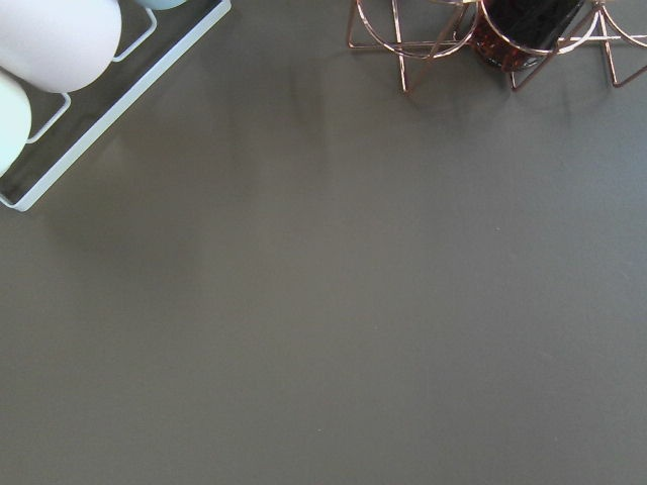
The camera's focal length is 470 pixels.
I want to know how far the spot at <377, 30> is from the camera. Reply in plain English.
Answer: Seen from the camera, the spot at <377, 30> lies at a depth of 37.8 cm.
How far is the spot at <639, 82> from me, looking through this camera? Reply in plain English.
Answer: Along the camera's viewing axis, the spot at <639, 82> is 38.8 cm out.
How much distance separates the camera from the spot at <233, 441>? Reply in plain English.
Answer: The camera sees the spot at <233, 441> at a depth of 32.8 cm.
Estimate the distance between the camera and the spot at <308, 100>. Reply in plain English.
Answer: The distance between the lens and the spot at <308, 100> is 36.6 cm.
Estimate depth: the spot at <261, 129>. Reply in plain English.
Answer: The spot at <261, 129> lies at roughly 36.0 cm from the camera.
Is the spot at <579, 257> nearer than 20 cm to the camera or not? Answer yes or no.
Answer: No
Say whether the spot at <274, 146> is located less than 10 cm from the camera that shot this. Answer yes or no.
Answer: No
